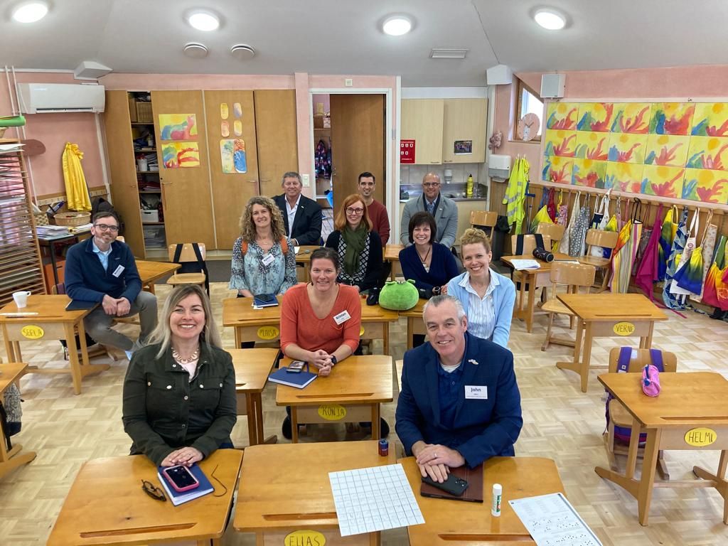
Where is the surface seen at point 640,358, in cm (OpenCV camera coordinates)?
(176, 54, 347)

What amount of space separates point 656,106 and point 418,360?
542cm

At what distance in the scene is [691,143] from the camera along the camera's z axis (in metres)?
6.02

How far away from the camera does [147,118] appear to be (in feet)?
26.3

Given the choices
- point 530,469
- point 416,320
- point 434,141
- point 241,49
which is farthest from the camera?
point 434,141

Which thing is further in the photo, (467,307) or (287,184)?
(287,184)

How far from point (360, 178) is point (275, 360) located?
3.06 meters

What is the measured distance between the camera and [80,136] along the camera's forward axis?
7.66 meters

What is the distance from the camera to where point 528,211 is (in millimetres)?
8156

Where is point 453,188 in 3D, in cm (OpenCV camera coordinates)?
(151, -143, 923)

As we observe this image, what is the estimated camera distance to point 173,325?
250cm

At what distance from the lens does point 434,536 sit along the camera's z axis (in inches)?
73.5

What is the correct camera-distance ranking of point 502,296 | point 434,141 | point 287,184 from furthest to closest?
point 434,141, point 287,184, point 502,296

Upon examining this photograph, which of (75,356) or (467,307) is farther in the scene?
(75,356)

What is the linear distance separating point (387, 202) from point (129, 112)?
4.04m

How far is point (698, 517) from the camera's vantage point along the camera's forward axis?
3.07m

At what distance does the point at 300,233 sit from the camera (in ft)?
19.7

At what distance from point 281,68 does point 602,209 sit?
15.8 feet

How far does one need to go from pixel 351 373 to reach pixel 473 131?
662 centimetres

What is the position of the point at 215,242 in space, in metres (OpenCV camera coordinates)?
(-2.32, -0.47, 8.54)

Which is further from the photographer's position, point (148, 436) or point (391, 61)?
point (391, 61)

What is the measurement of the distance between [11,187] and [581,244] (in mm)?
6738

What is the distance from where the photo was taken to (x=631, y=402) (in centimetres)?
290
